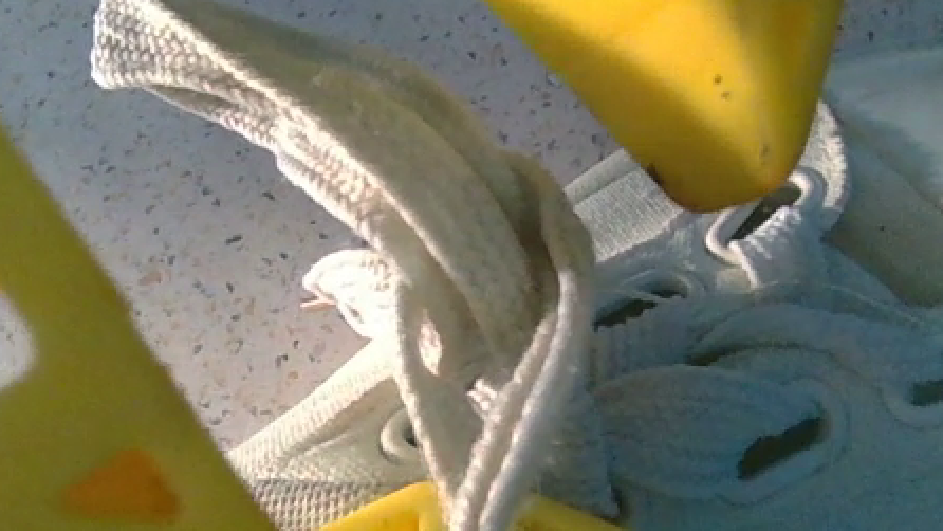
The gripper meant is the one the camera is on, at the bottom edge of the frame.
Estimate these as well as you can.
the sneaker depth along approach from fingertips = 2.5 centimeters.
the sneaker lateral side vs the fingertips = Right.
